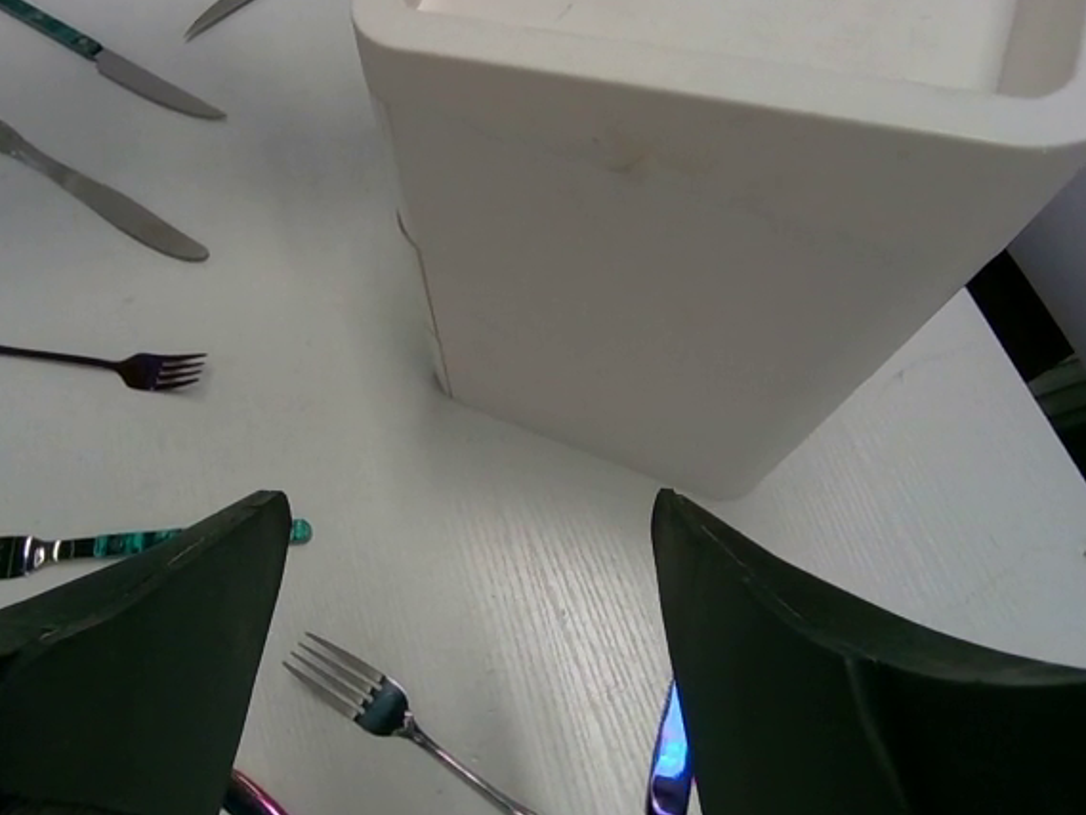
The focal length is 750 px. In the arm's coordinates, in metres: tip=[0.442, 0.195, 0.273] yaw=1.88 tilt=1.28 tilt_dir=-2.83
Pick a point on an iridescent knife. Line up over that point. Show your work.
Iridescent knife: pixel (667, 800)
Going straight down, the gripper lands at: (490, 652)
Error right in the picture ≈ 0.086 m
Error up in the picture ≈ -0.068 m
Picture right, in the arm's axes = (cos(yaw), sin(yaw)) = (cos(1.88), sin(1.88)) = (-0.304, 0.953)
Picture up, in the arm's axes = (-sin(yaw), cos(yaw)) = (-0.953, -0.304)
Move = error right × picture right + error up × picture up = 0.086 × (-0.304, 0.953) + (-0.068) × (-0.953, -0.304) = (0.039, 0.103) m
Goal = tip + move = (0.442, 0.195) + (0.039, 0.103) = (0.481, 0.298) m
Length of the move = √(0.039² + 0.103²) = 0.110 m
Lined up before the move (within 0.02 m)? 0.110 ≥ 0.02, so no
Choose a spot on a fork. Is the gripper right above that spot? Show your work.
Fork: pixel (357, 689)
Going straight down, the gripper lands at: (490, 652)
Error right in the picture ≈ -0.067 m
Error up in the picture ≈ -0.020 m
Picture right, in the arm's axes = (cos(yaw), sin(yaw)) = (cos(1.88), sin(1.88)) = (-0.304, 0.953)
Picture up, in the arm's axes = (-sin(yaw), cos(yaw)) = (-0.953, -0.304)
Move = error right × picture right + error up × picture up = -0.067 × (-0.304, 0.953) + (-0.020) × (-0.953, -0.304) = (0.039, -0.058) m
Goal = tip + move = (0.442, 0.195) + (0.039, -0.058) = (0.481, 0.137) m
Length of the move = √(0.039² + (-0.058)²) = 0.070 m
Lined up (within 0.02 m)? 0.070 ≥ 0.02, so no
